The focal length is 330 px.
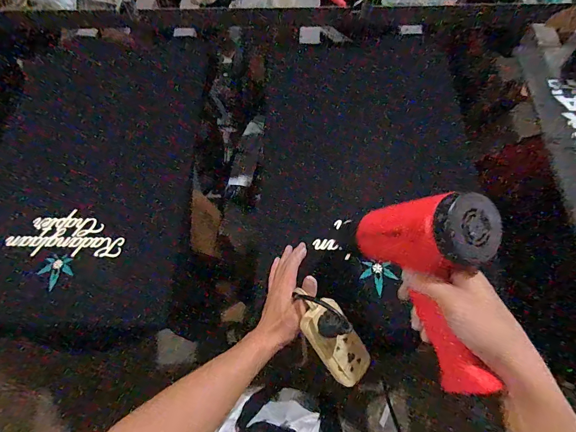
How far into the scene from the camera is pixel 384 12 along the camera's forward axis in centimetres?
84.0

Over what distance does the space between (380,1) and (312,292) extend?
77.7cm

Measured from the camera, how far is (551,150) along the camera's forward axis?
67.7 cm

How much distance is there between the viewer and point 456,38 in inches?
31.41

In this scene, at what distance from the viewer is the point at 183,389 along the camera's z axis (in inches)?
16.56

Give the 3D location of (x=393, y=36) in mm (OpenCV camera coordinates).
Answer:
(263, -451, 837)

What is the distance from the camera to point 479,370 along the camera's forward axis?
0.309 metres

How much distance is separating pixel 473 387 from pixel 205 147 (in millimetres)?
441

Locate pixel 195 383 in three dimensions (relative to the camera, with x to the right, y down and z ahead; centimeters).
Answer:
(-11.9, 21.5, 42.8)

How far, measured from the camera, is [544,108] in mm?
709

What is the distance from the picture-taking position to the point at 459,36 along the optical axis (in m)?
0.797

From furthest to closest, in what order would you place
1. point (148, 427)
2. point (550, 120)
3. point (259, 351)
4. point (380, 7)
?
point (380, 7) → point (550, 120) → point (259, 351) → point (148, 427)

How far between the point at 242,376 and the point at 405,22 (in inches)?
34.44

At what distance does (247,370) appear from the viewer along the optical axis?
450 mm

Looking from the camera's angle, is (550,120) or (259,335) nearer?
(259,335)

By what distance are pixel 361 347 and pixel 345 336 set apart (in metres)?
0.032

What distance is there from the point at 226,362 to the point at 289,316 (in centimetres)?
10.5

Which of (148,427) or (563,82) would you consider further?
(563,82)

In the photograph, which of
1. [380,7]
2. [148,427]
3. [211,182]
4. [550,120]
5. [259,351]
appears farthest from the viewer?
[380,7]

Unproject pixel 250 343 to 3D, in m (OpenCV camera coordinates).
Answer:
(-0.052, 0.180, 0.470)

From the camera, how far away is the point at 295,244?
22.70 inches

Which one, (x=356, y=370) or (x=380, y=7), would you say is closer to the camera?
(x=356, y=370)

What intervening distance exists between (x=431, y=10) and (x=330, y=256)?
26.99 inches
